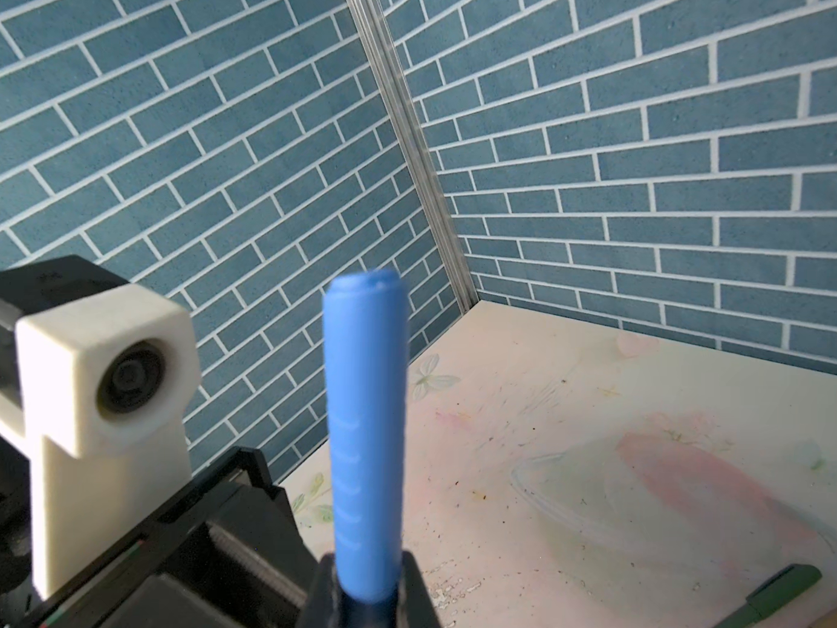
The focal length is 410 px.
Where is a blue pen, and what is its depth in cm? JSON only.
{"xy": [366, 301], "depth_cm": 5.8}
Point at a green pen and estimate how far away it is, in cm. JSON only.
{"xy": [794, 578], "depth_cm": 32.5}
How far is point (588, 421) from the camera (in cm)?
52.5
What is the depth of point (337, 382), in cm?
6.4
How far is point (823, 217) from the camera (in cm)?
37.8
